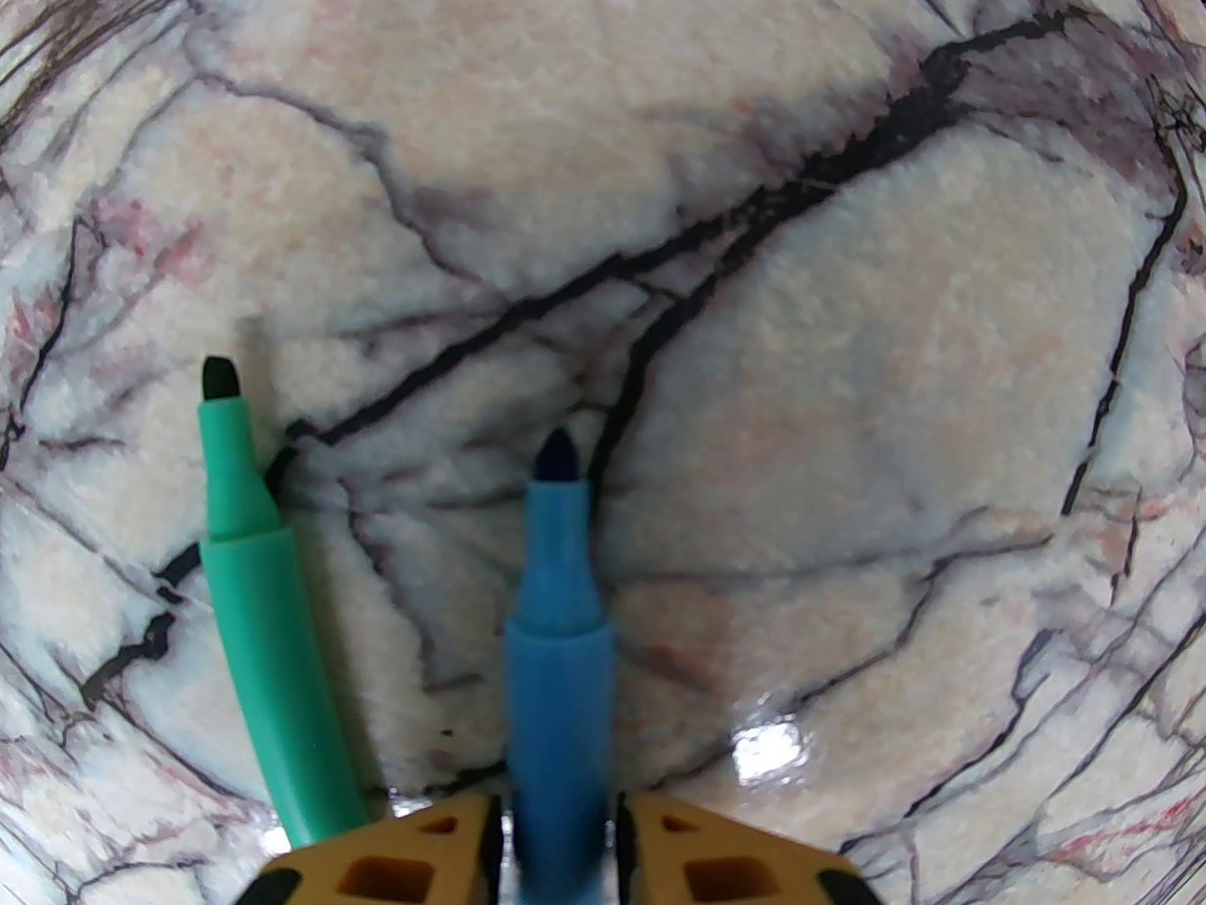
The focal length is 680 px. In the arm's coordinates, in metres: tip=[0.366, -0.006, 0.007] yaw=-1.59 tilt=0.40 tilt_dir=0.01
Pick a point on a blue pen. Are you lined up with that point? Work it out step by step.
Blue pen: at (556, 657)
Going straight down, the gripper lands at: (579, 769)
Offset right in the image ≈ -0.003 m
Offset up in the image ≈ 0.024 m
Image right, in the arm's axes = (cos(yaw), sin(yaw)) = (cos(-1.59), sin(-1.59)) = (-0.019, -1.000)
Image up, in the arm's axes = (-sin(yaw), cos(yaw)) = (1.000, -0.019)
Move = offset right × image right + offset up × image up = -0.003 × (-0.019, -1.000) + 0.024 × (1.000, -0.019) = (0.024, 0.003) m
New position = tip + move = (0.366, -0.006) + (0.024, 0.003) = (0.390, -0.003) m
Distance to move = √(0.024² + 0.003²) = 0.024 m
Lined up (within 0.02 m)? 0.024 ≥ 0.02, so no
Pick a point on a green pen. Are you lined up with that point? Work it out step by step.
Green pen: at (258, 597)
Going straight down, the gripper lands at: (579, 769)
Offset right in the image ≈ -0.045 m
Offset up in the image ≈ 0.027 m
Image right, in the arm's axes = (cos(yaw), sin(yaw)) = (cos(-1.59), sin(-1.59)) = (-0.019, -1.000)
Image up, in the arm's axes = (-sin(yaw), cos(yaw)) = (1.000, -0.019)
Move = offset right × image right + offset up × image up = -0.045 × (-0.019, -1.000) + 0.027 × (1.000, -0.019) = (0.028, 0.044) m
New position = tip + move = (0.366, -0.006) + (0.028, 0.044) = (0.394, 0.038) m
Distance to move = √(0.028² + 0.044²) = 0.052 m
Lined up (within 0.02 m)? 0.052 ≥ 0.02, so no
